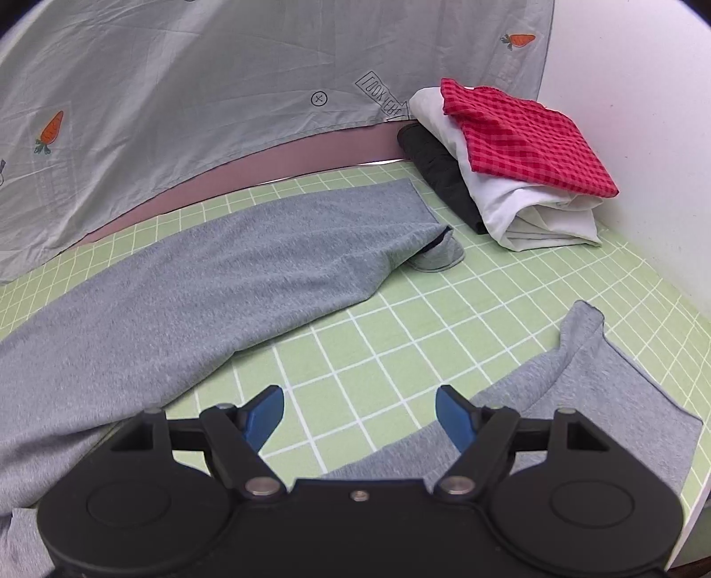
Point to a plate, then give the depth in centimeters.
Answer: I don't see any plate in this image.
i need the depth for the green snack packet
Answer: I can't spot any green snack packet.
